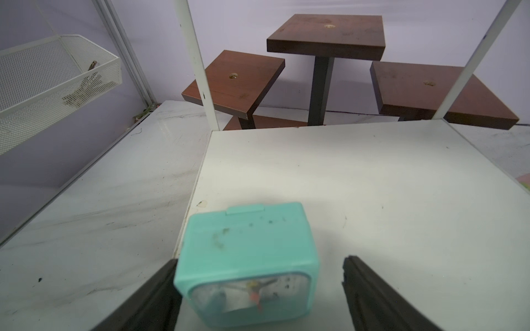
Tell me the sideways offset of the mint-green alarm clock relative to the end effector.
left by 0.6 centimetres
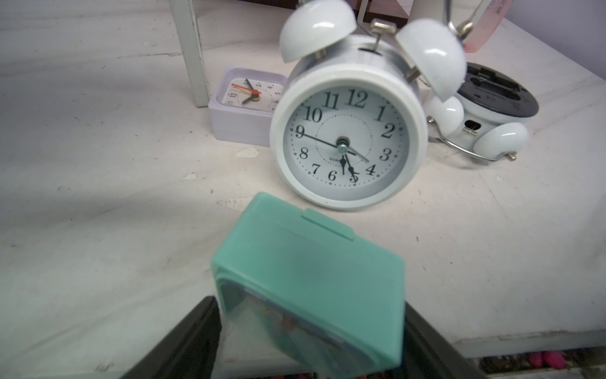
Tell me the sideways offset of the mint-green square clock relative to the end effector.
right by 0.3 centimetres
